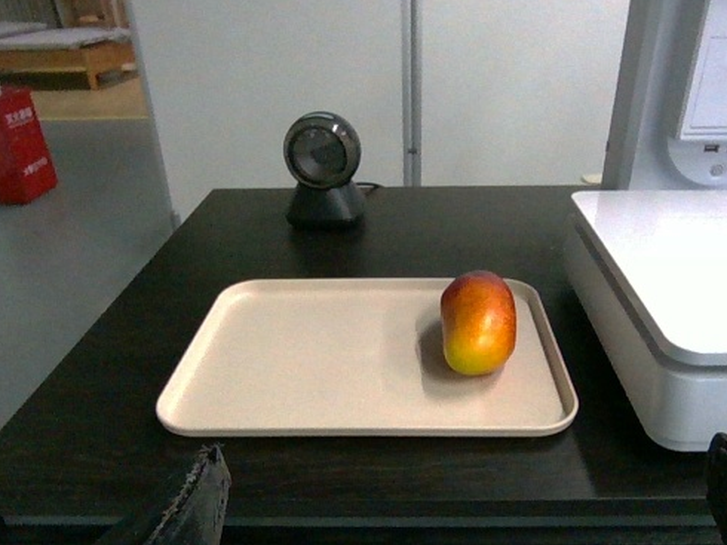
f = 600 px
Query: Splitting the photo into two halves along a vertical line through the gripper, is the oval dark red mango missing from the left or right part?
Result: Left.
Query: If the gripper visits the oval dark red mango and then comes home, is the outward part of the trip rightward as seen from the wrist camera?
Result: Yes.
